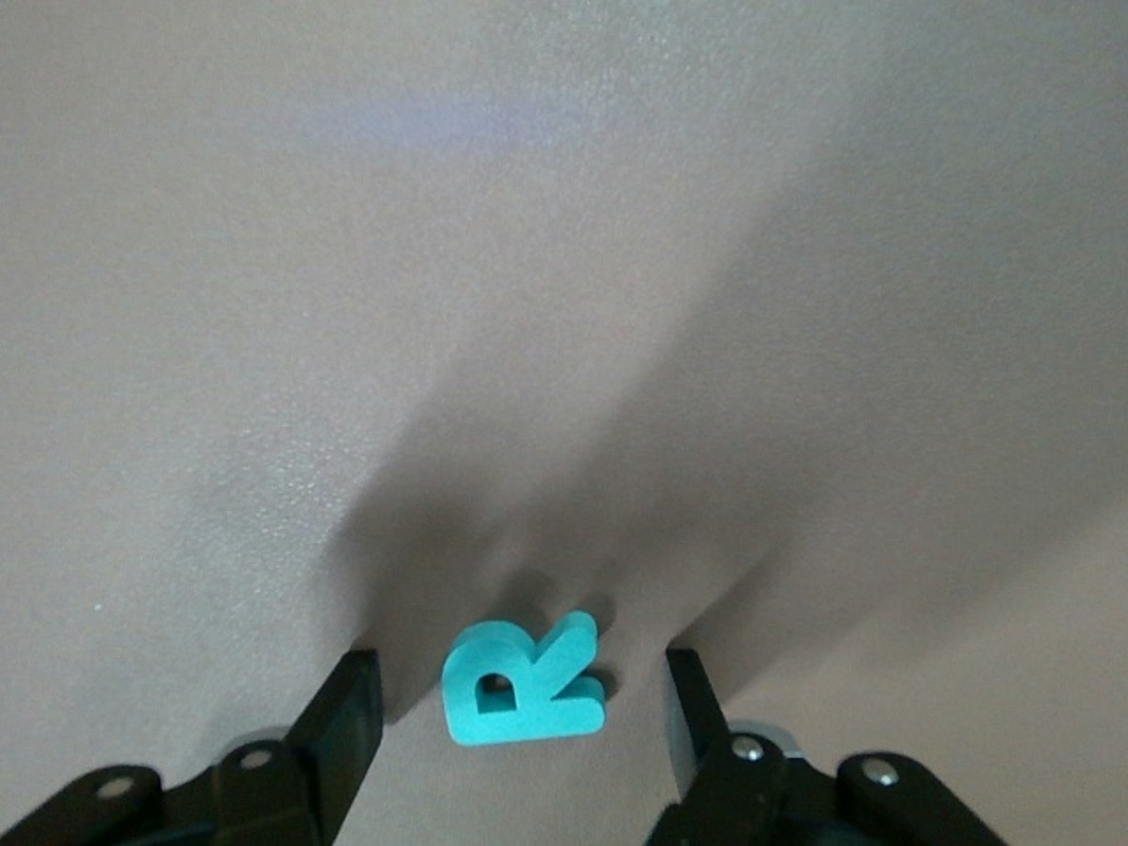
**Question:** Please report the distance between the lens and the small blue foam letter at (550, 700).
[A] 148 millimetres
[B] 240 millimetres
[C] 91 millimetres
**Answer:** A

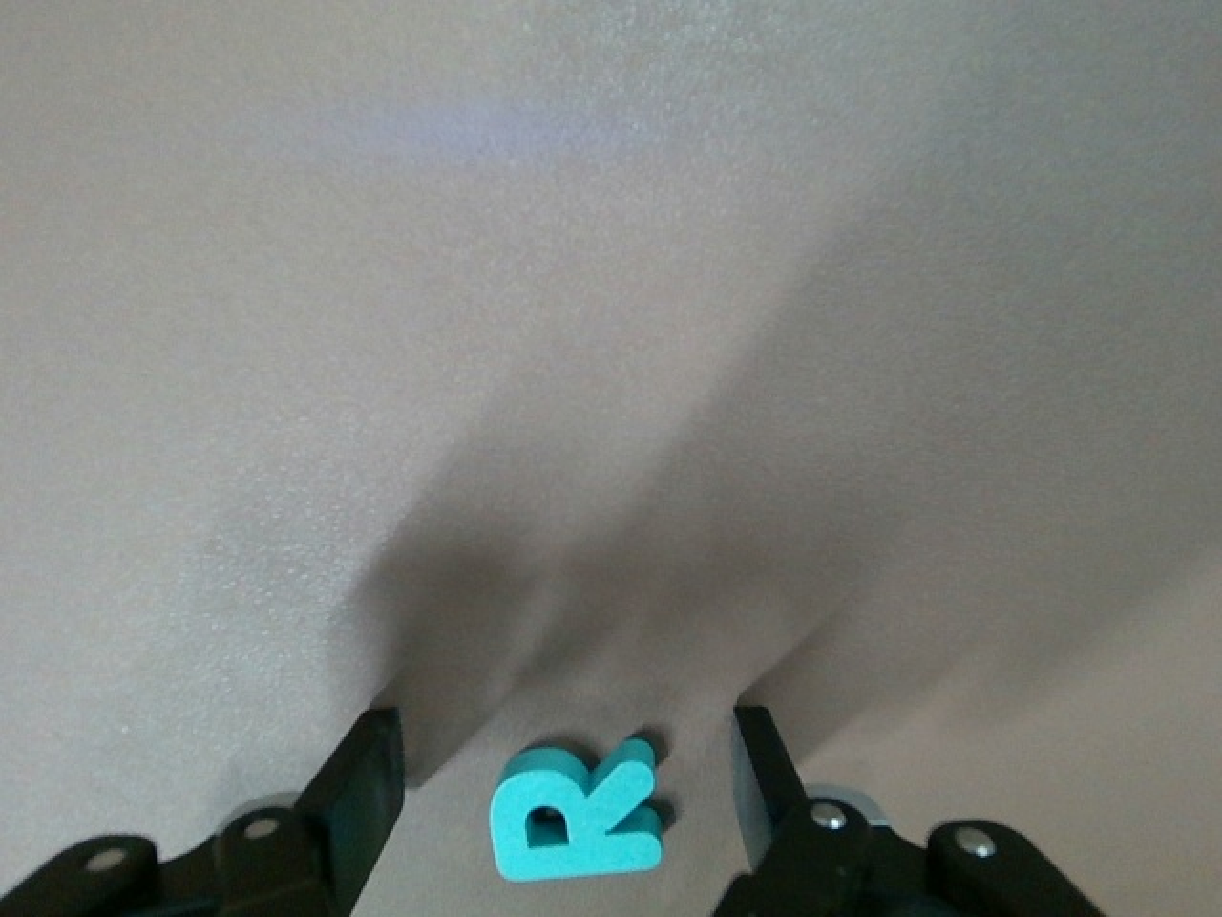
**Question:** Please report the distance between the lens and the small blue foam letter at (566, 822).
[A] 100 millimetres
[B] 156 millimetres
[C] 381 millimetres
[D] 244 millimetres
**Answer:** B

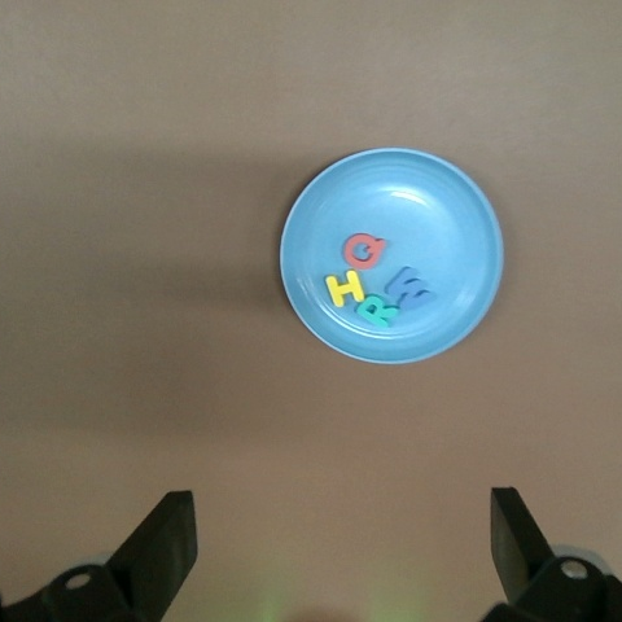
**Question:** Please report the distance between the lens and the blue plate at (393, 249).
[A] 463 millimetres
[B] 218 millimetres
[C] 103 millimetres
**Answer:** A

